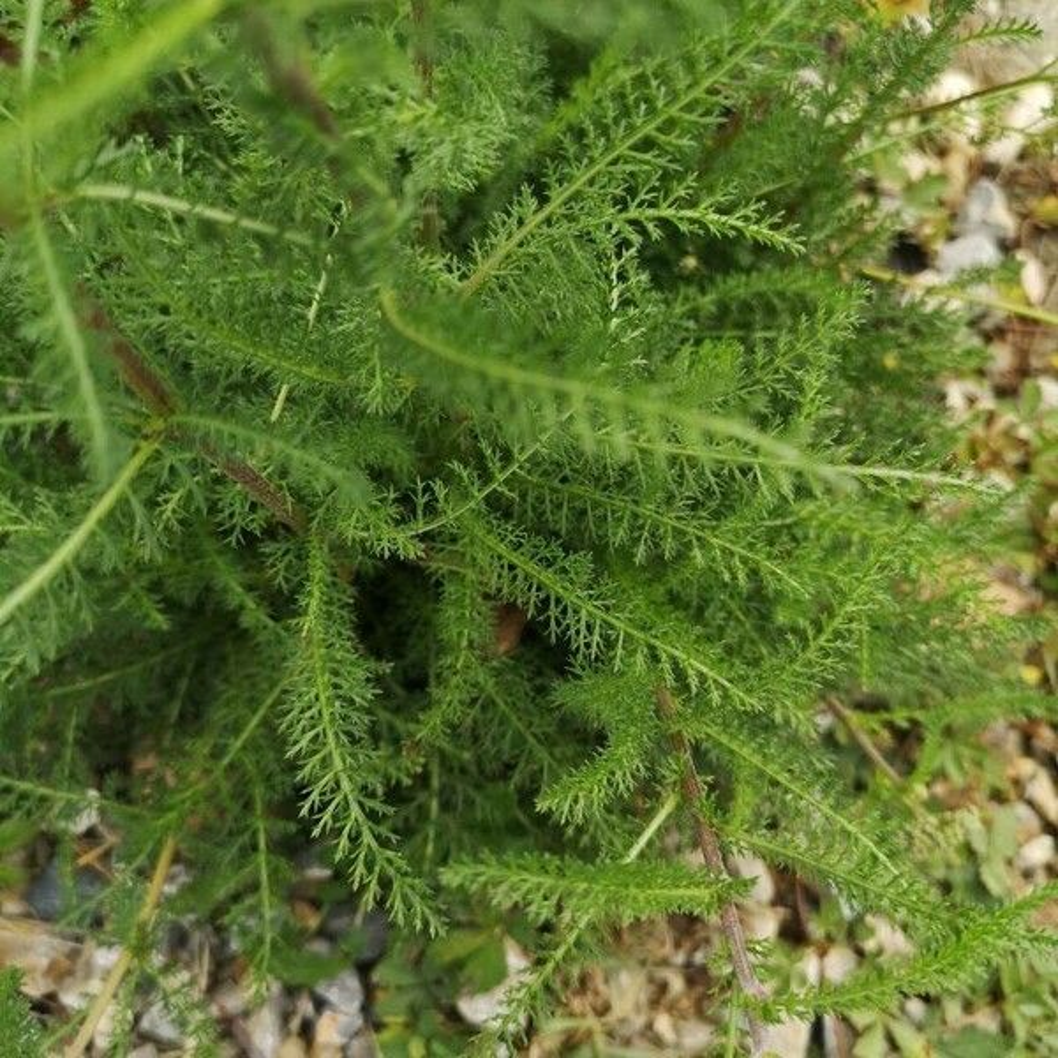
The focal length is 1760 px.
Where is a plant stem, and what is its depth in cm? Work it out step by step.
Pixel: (711, 859)
Edge pixels: (662, 686), (760, 1050)
Size in pixels = √((760 - 662)² + (1050 - 686)²) = 377 px
True size ≈ 9.6 cm
Depth = focal length × true size / size in pixels = 1760 × 9.6 / 377 = 44.8 cm
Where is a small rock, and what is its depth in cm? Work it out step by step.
Pixel: (496, 995)
Edge pixels: (468, 1023), (524, 953)
Size in pixels = √((524 - 468)² + (1023 - 953)²) = 90 px
True size ≈ 2.7 cm
Depth = focal length × true size / size in pixels = 1760 × 2.7 / 90 = 52.8 cm
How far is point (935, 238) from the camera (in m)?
0.652
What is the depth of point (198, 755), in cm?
50.1
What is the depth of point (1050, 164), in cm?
67.0
